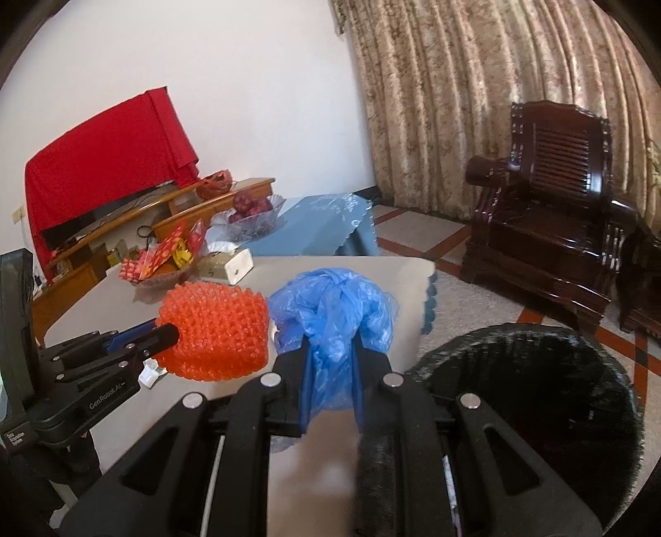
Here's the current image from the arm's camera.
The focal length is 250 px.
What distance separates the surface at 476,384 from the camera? 26.5 centimeters.
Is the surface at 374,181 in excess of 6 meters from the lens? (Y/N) N.
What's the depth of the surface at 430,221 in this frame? 192.6 centimeters.
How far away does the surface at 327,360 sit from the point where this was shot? 11.3 centimeters.
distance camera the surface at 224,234 68.8 centimeters.
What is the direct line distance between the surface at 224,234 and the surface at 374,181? 221.6 centimeters.
